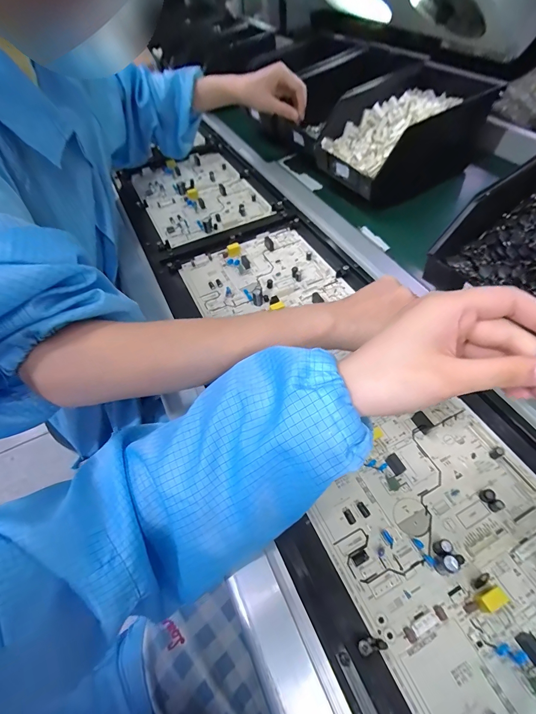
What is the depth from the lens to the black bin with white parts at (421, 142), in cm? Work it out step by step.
Opposite edges: (437, 66), (374, 207)
Physical span parallel to the image plane ≈ 25.4 cm
Apparent span = √((437 - 374)² + (207 - 66)²) = 154 px
Focal length ≈ 330 px
Depth = focal length · physical span / apparent span = 330 · 25.4 / 154 = 54.4 cm
